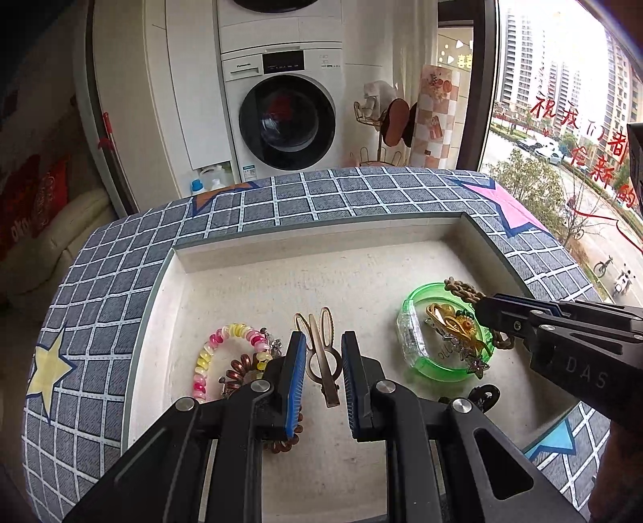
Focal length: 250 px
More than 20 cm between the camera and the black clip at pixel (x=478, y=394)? No.
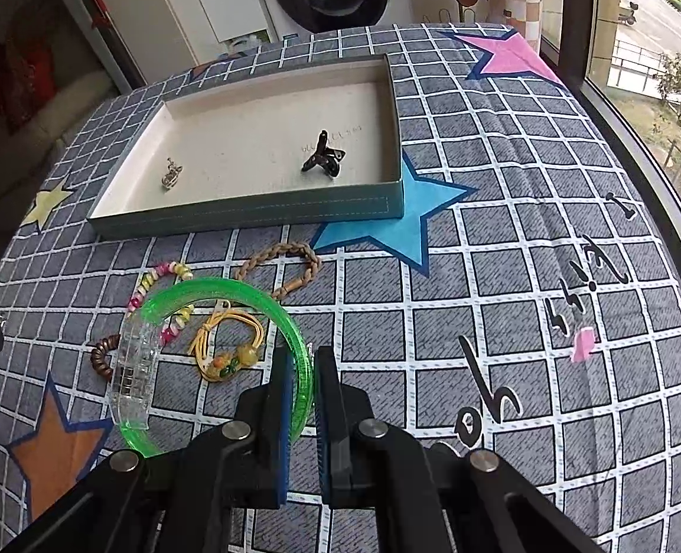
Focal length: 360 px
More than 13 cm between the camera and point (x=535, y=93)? Yes.
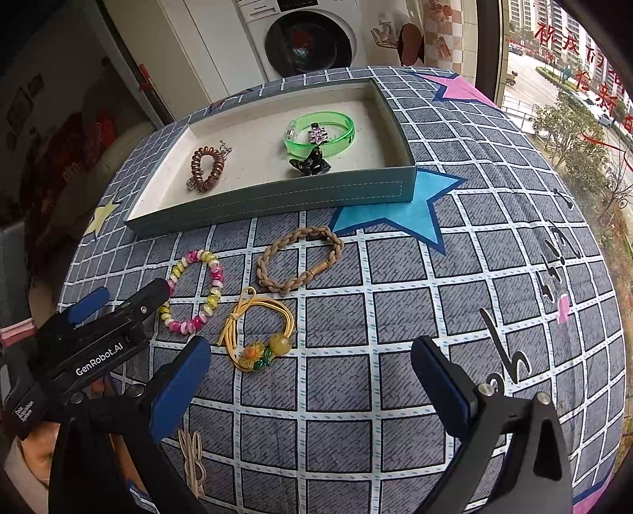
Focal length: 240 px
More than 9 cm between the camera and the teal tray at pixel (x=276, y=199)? Yes.
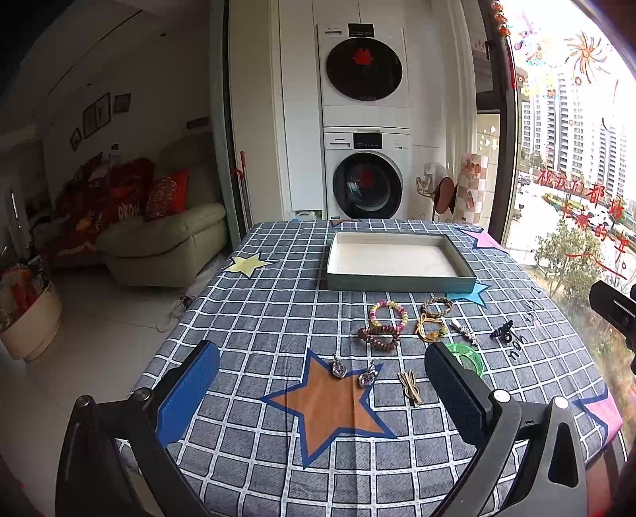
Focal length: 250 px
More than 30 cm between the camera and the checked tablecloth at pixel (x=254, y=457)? No.
